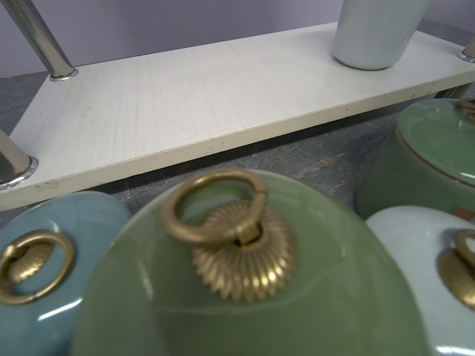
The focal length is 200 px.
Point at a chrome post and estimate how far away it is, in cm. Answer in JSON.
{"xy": [42, 42], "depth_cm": 21.8}
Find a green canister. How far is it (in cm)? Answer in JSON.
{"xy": [450, 163], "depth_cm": 10.6}
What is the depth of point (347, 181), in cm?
21.0
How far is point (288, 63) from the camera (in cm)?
24.4
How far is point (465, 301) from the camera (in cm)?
6.4
